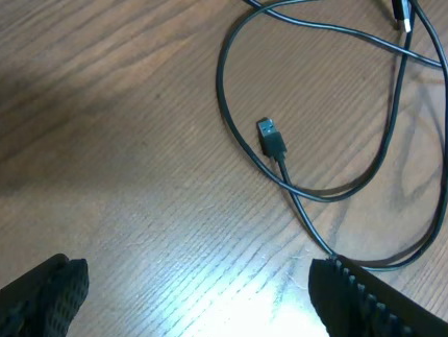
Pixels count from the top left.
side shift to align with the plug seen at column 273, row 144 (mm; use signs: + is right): 57
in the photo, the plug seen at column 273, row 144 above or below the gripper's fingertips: above
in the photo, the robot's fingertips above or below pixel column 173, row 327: above
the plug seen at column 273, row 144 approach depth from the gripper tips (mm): 172
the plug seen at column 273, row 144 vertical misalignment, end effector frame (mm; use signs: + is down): 37
